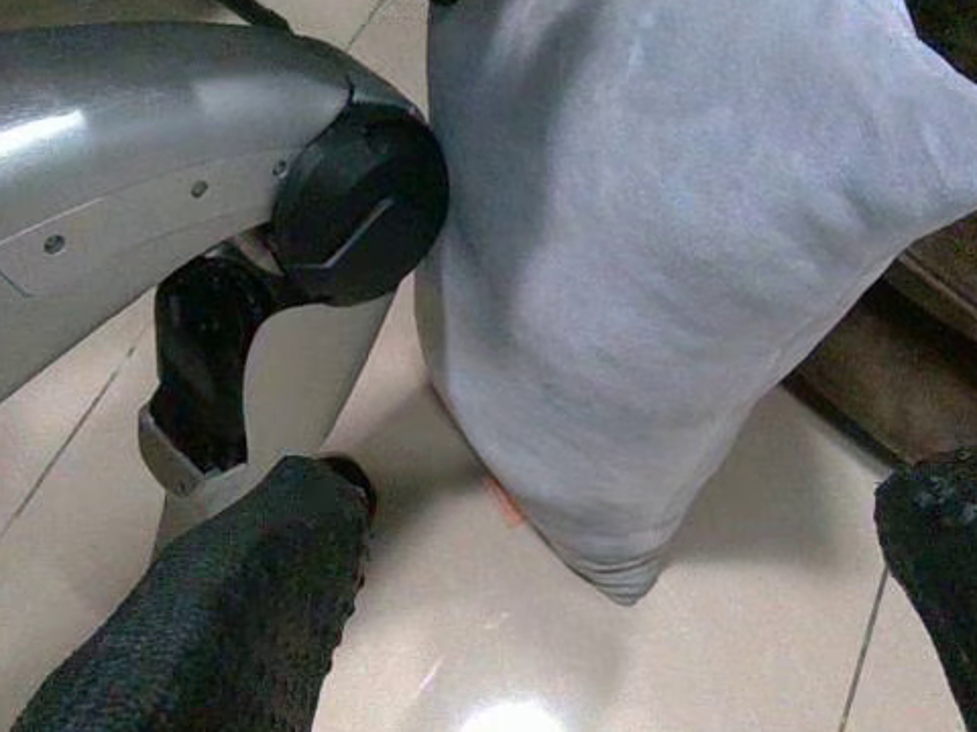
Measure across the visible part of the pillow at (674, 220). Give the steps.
Actual span ≈ 18.2 cm
Opposite edges: (441, 12), (813, 344)
Span in the image = sqrt((813 - 441)^2 + (344 - 12)^2) = 499 px
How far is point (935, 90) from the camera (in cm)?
19.4
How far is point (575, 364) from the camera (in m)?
0.33
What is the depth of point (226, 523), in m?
0.08
